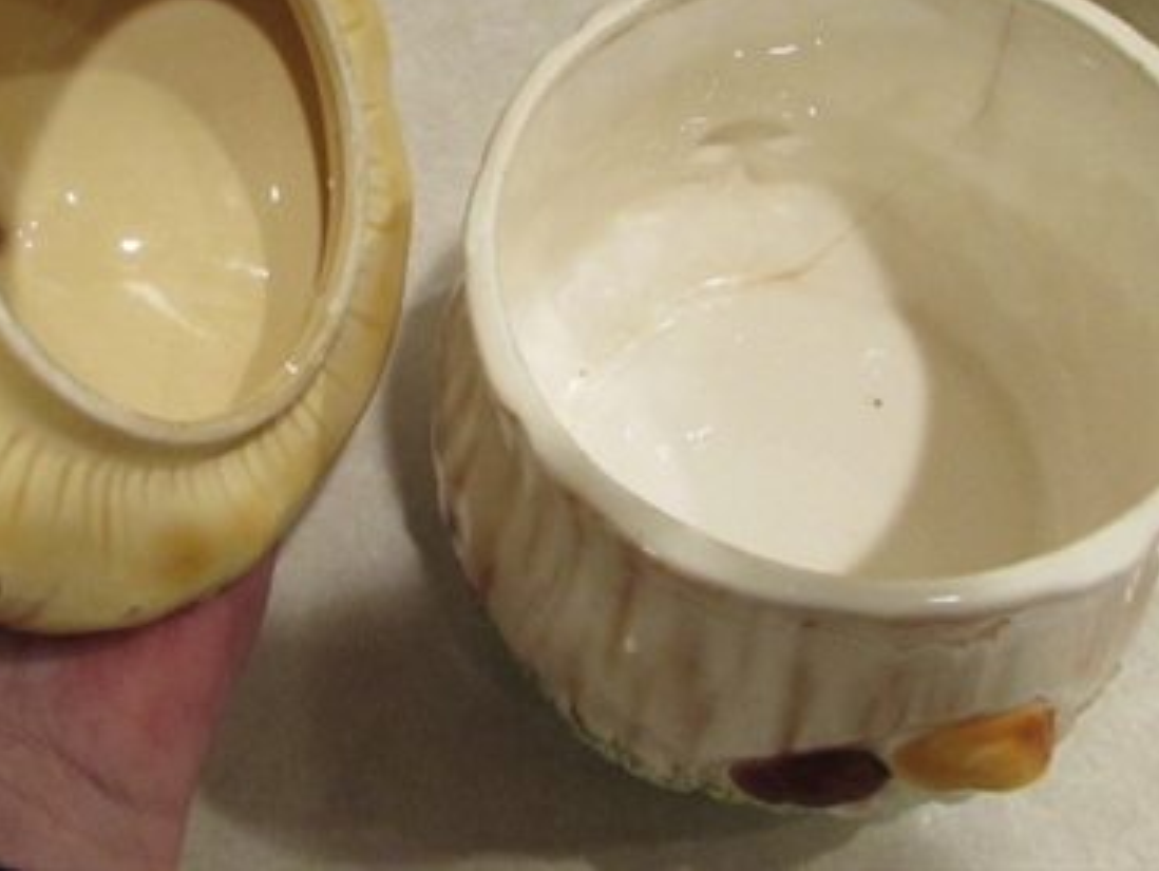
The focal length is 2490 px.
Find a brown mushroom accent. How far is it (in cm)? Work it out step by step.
Location: (980, 752)
Opposite edges: (894, 771), (1052, 736)
Span in pixels = sqrt((1052 - 894)**2 + (771 - 736)**2) = 162 px
True span ~ 2.6 cm
Depth = focal length * true span / span in pixels = 2490 * 2.6 / 162 = 40.0 cm
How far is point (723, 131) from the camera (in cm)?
50.8
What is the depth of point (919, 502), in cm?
49.2
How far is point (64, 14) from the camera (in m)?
0.462
